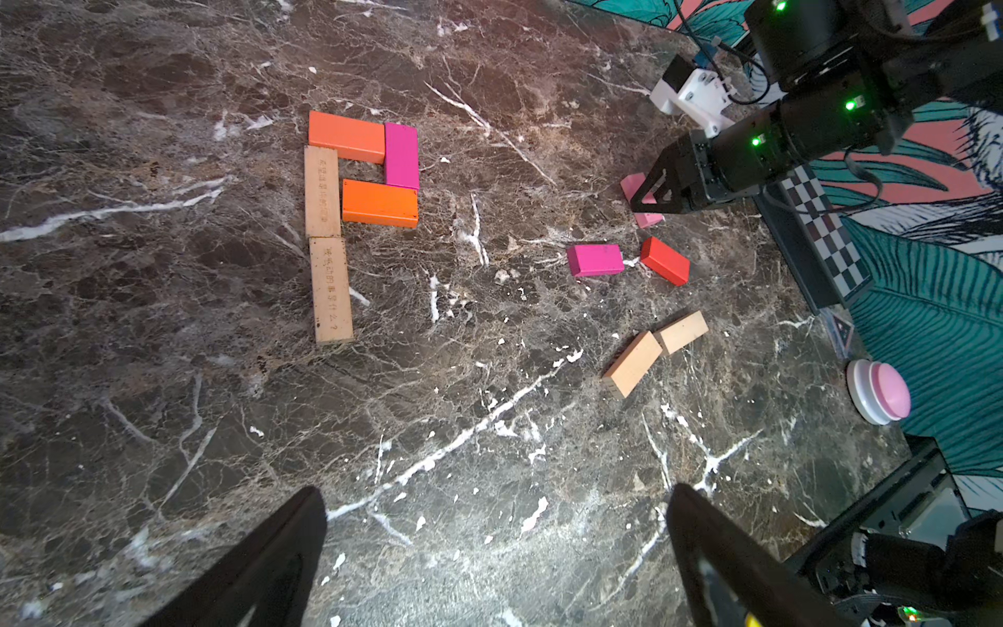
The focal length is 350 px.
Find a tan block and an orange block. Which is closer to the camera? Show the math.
Tan block: pixel (639, 356), depth ≈ 35.8 cm
Orange block: pixel (357, 138), depth ≈ 30.0 cm
Depths: 30.0 < 35.8
Answer: orange block
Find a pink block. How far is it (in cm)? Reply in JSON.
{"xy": [593, 259], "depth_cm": 36.9}
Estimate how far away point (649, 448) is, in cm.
34.9
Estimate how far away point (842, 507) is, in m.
0.436
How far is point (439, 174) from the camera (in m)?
0.341
